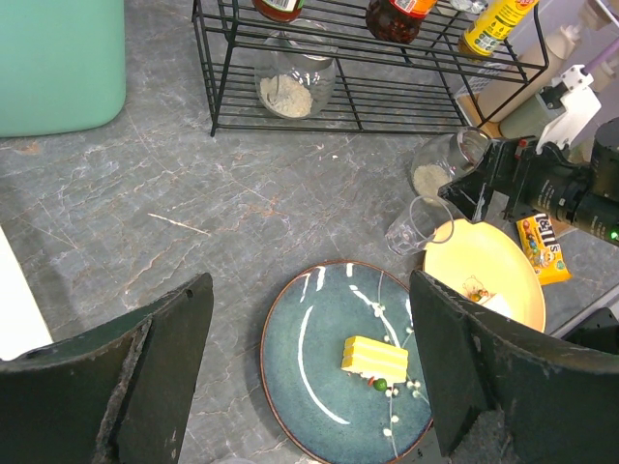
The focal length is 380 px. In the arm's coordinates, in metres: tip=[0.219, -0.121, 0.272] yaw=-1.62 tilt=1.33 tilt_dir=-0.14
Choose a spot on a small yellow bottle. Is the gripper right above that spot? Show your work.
Small yellow bottle: at (497, 21)
Going straight down, the gripper lands at: (222, 362)
Gap right in the image ≈ 0.255 m
Gap up in the image ≈ 0.365 m
Image right, in the arm's axes = (cos(yaw), sin(yaw)) = (cos(-1.62), sin(-1.62)) = (-0.049, -0.999)
Image up, in the arm's axes = (-sin(yaw), cos(yaw)) = (0.999, -0.049)
Move = gap right × image right + gap up × image up = 0.255 × (-0.049, -0.999) + 0.365 × (0.999, -0.049) = (0.352, -0.273) m
Goal = tip + move = (0.219, -0.121) + (0.352, -0.273) = (0.571, -0.394) m
Length of the move = √(0.352² + (-0.273)²) = 0.445 m
Lined up (within 0.02 m)? 0.445 ≥ 0.02, so no
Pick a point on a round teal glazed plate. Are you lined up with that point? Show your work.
Round teal glazed plate: at (344, 422)
Going straight down, the gripper lands at: (222, 362)
Gap right in the image ≈ 0.126 m
Gap up in the image ≈ -0.056 m
Image right, in the arm's axes = (cos(yaw), sin(yaw)) = (cos(-1.62), sin(-1.62)) = (-0.049, -0.999)
Image up, in the arm's axes = (-sin(yaw), cos(yaw)) = (0.999, -0.049)
Move = gap right × image right + gap up × image up = 0.126 × (-0.049, -0.999) + (-0.056) × (0.999, -0.049) = (-0.062, -0.123) m
Goal = tip + move = (0.219, -0.121) + (-0.062, -0.123) = (0.157, -0.244) m
Length of the move = √((-0.062)² + (-0.123)²) = 0.138 m
Lined up (within 0.02 m)? 0.138 ≥ 0.02, so no
